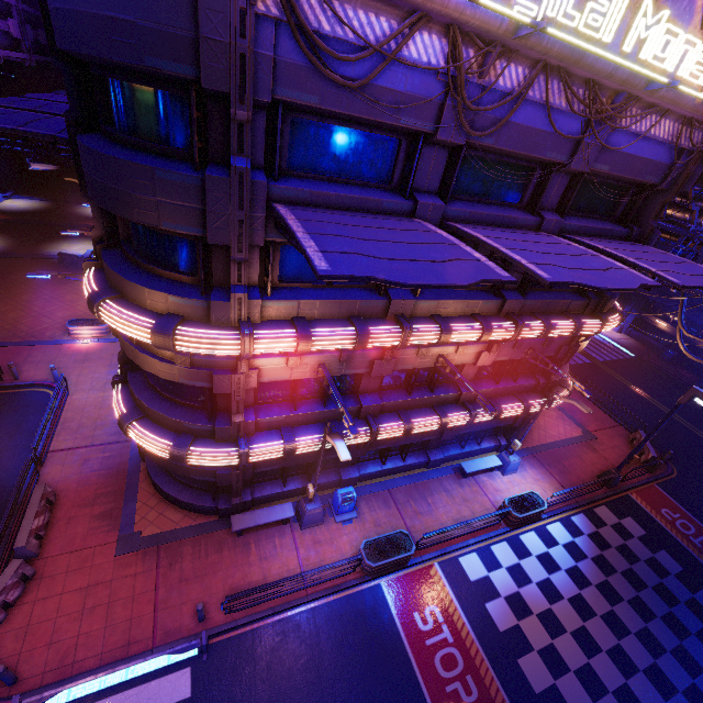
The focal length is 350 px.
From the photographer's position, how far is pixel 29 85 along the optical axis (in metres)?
23.2

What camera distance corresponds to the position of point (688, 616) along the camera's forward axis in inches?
596

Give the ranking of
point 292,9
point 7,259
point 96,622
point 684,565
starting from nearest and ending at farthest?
point 292,9 < point 96,622 < point 684,565 < point 7,259

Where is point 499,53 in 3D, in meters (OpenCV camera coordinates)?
(3.38, -6.83, 8.05)

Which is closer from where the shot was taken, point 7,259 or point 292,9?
point 292,9

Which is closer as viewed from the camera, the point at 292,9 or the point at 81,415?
the point at 292,9

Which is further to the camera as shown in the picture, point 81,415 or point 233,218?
point 81,415

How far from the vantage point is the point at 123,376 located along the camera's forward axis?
13.6 meters

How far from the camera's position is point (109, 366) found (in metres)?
20.8

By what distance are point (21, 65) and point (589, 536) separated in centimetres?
4347

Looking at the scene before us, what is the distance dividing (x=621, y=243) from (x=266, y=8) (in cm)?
1308

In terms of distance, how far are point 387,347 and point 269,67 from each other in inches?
322

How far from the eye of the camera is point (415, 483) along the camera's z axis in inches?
706

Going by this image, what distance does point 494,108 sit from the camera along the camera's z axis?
8.38m

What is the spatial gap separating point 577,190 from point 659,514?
19.0m

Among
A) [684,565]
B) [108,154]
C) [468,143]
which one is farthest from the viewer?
[684,565]

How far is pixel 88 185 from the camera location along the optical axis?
8898mm

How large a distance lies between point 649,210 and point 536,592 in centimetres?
1606

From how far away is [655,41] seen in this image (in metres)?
8.32

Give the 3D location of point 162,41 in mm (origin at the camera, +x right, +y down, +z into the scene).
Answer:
(-3424, -5607, 6352)

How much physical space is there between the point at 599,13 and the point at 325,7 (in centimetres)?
598

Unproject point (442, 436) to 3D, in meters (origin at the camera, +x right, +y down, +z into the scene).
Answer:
(4.50, 4.22, 17.44)

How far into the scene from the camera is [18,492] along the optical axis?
13.0 meters
